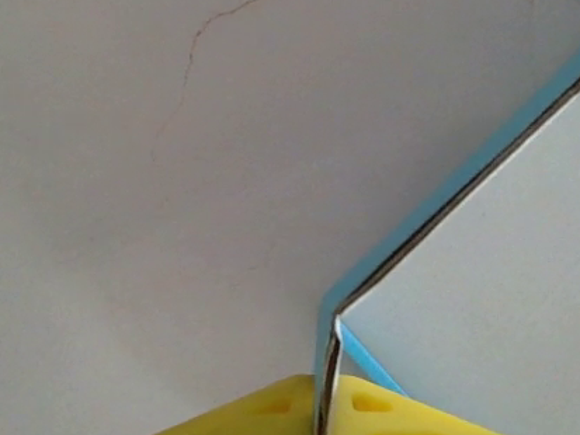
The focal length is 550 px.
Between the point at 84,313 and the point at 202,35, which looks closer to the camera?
the point at 84,313

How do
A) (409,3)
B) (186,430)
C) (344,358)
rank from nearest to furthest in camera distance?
(186,430)
(344,358)
(409,3)

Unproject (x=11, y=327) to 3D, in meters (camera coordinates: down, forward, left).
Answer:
(0.046, 0.235, 0.115)

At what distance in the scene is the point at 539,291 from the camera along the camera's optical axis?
22.9cm

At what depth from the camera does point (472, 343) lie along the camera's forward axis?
22.7cm

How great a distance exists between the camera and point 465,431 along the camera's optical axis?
0.232ft

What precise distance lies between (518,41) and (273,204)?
0.137 m

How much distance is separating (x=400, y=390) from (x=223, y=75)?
0.514ft

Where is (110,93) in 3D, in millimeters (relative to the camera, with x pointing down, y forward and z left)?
(-56, 251, 81)

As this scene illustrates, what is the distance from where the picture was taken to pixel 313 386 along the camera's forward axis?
0.086 metres

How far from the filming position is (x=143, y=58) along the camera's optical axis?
0.833 ft

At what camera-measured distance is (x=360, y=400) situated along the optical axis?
0.082 meters

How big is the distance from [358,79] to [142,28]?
0.339 feet

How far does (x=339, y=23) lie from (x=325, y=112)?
0.045 metres

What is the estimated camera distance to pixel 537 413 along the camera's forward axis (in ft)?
0.725

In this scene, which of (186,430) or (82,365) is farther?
(82,365)

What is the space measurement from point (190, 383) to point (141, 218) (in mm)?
72

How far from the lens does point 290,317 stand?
0.231 metres

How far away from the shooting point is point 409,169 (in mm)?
240

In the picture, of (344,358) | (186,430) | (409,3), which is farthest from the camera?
(409,3)

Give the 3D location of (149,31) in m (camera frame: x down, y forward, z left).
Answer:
(-0.087, 0.256, 0.065)

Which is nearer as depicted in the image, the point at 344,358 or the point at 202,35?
the point at 344,358

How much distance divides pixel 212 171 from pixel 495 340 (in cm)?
13.9
